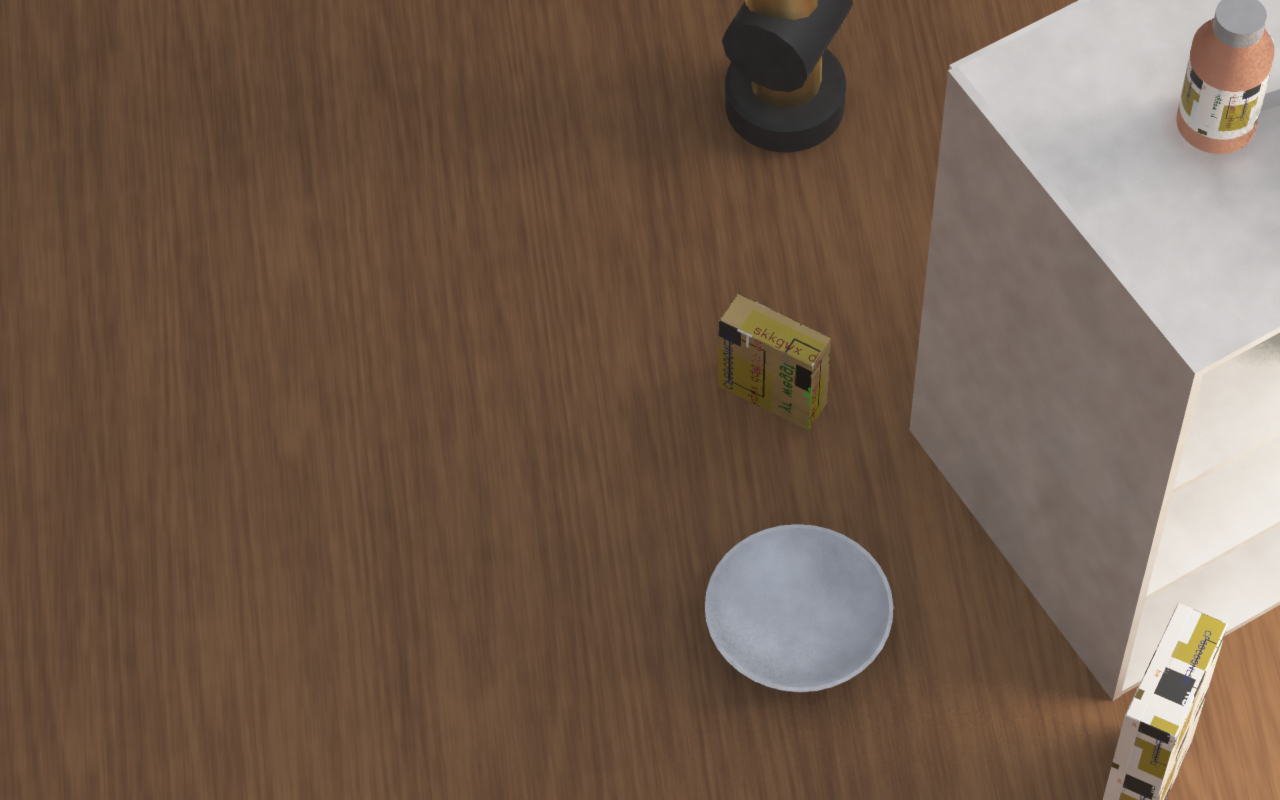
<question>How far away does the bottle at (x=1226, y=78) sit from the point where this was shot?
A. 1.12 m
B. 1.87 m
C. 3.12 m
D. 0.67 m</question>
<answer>B</answer>
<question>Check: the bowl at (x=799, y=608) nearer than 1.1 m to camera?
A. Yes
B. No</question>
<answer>B</answer>
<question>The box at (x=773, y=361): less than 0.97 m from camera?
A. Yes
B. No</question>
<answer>B</answer>
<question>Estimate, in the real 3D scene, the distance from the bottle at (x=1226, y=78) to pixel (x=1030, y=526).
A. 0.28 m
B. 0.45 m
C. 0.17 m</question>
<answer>B</answer>
